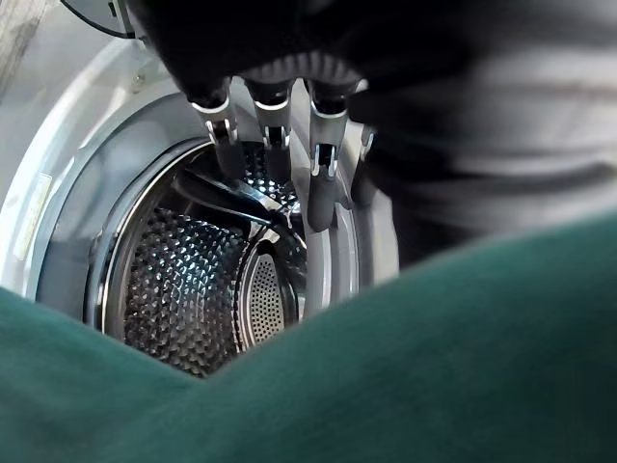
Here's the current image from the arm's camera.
1. If I'm looking through this camera, how far away is point (x=214, y=226) (cm)?
58.1
2. If I'm looking through this camera, how far away is point (x=162, y=289) (cm)?
48.6
3. If I'm looking through this camera, how far away is point (x=506, y=382) (cm)?
6.4
